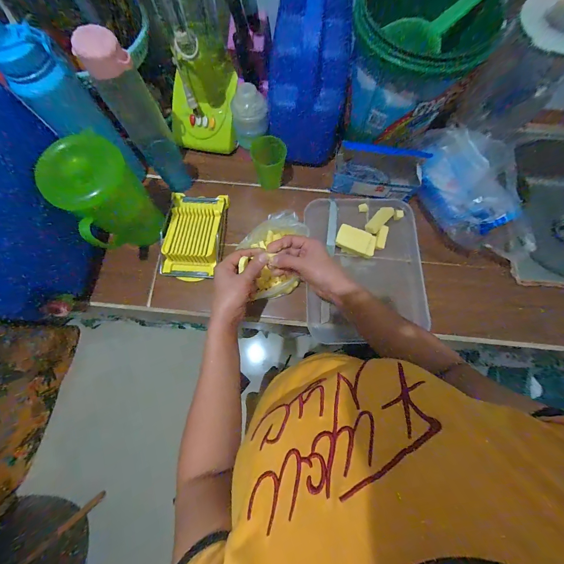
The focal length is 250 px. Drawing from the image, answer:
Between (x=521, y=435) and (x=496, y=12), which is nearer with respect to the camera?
(x=521, y=435)

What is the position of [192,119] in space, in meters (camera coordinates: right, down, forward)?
(-0.194, -0.355, 0.556)

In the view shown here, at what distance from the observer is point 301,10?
431mm

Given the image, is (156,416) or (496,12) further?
(156,416)

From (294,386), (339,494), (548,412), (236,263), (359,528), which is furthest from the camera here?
(236,263)

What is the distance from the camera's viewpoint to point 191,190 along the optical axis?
0.586 meters

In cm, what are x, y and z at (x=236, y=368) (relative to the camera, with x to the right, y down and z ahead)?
(-7.0, 13.3, 39.1)

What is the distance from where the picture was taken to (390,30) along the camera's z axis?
439 mm

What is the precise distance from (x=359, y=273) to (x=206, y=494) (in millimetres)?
444

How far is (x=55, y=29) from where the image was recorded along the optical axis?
368 mm

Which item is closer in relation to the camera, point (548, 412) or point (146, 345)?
point (548, 412)

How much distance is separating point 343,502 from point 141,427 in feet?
1.903

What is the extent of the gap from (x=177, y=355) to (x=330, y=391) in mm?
542

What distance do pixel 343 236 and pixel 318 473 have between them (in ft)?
1.351

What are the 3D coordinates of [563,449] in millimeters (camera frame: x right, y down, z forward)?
(203, 121, 184)

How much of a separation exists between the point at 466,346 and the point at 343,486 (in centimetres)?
48.6

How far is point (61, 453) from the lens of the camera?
1.499ft

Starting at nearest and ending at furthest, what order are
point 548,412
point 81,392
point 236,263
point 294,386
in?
point 548,412, point 294,386, point 236,263, point 81,392

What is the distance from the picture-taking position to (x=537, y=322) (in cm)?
55.1

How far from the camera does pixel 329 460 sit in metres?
0.222

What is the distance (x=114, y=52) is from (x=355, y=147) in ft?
1.391

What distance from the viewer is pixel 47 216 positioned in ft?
1.441

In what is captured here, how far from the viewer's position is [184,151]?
59.7 centimetres
